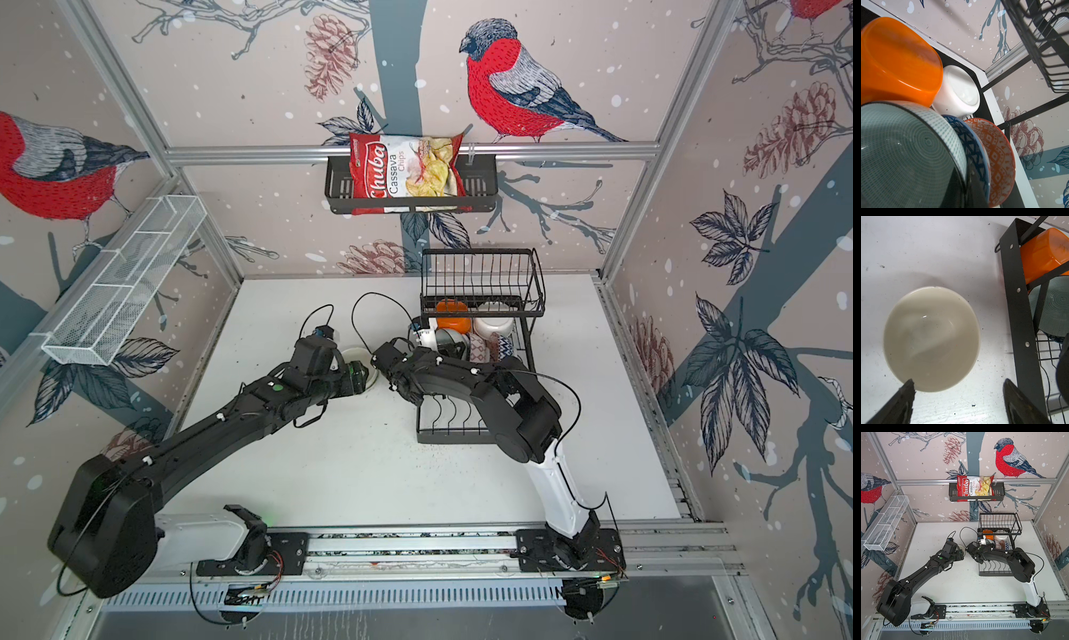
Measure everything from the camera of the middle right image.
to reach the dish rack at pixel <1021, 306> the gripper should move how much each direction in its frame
120 millimeters right, then 8 millimeters up, then 140 millimeters forward
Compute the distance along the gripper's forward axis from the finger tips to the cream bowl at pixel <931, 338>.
~101 millimeters
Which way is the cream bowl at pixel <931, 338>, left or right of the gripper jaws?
left
